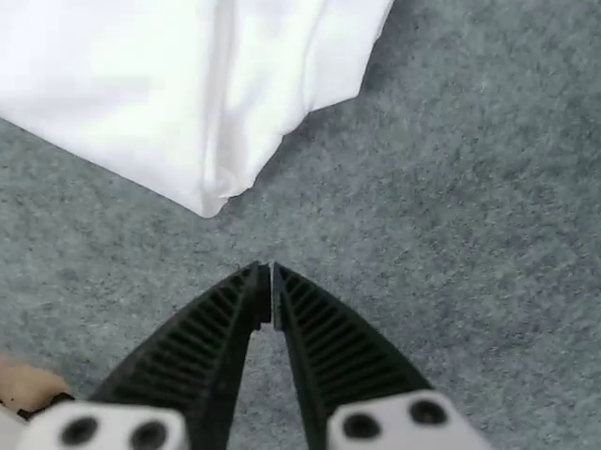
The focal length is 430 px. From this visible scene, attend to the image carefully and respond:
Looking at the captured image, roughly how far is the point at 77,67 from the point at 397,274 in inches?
6.00

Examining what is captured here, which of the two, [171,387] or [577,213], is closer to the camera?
[171,387]

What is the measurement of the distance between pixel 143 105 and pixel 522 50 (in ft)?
0.46

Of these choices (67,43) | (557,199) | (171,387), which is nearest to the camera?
(171,387)

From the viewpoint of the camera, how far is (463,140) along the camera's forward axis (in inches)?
6.60

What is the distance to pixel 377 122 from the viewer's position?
6.46 inches

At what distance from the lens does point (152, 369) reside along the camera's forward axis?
0.09 meters

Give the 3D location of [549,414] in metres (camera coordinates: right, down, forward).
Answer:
(0.139, 0.107, 0.233)

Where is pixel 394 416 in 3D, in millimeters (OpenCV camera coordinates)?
(17, 35, 75)

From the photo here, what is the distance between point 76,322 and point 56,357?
1.08 inches

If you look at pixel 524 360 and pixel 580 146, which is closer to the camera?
pixel 580 146

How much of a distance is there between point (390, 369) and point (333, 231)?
97mm

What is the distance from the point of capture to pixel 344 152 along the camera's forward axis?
16.9 centimetres

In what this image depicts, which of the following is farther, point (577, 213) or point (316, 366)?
point (577, 213)

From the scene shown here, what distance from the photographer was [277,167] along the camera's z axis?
17.1cm

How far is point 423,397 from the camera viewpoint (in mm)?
79

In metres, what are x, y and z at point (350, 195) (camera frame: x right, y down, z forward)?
(0.023, -0.010, 0.176)

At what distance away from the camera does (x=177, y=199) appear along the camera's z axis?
0.17 m

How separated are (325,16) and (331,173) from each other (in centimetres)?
5.8

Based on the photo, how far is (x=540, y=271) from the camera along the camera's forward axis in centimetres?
19.4

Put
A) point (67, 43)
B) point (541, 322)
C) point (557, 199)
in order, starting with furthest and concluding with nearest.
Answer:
point (541, 322) → point (557, 199) → point (67, 43)

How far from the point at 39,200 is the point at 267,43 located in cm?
11.2

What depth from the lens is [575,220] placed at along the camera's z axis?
18.3 centimetres
